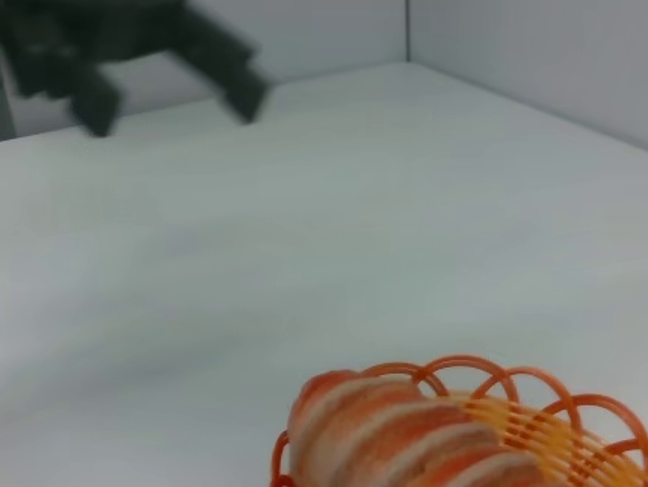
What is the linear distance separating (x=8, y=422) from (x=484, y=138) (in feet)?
1.480

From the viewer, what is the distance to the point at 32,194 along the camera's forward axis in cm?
71.1

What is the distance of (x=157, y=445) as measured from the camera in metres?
0.401

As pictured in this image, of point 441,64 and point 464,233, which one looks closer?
point 464,233

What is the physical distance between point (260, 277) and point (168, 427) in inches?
5.93

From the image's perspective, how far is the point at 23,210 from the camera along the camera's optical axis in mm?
678

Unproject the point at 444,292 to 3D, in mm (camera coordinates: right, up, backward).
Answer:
(67, -27, -512)

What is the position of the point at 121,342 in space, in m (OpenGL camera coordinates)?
(-0.109, -0.053, -0.487)

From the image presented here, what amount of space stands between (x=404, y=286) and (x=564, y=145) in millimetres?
249

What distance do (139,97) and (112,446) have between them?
1.811ft

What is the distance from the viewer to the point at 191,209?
65.3 cm

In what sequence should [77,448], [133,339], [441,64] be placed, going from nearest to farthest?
[77,448], [133,339], [441,64]

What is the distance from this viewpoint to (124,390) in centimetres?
44.3

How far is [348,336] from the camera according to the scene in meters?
0.474

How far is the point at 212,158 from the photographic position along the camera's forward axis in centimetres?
75.4

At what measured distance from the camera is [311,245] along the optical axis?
0.582 metres

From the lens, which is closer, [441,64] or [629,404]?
[629,404]

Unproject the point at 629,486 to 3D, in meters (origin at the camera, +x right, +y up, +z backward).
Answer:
(0.104, -0.083, -0.318)

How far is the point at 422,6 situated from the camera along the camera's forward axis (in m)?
0.933

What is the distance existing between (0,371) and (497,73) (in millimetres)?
538

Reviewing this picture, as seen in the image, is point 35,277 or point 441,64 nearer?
point 35,277

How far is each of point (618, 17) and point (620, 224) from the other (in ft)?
0.624

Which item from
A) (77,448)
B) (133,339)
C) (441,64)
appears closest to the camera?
(77,448)
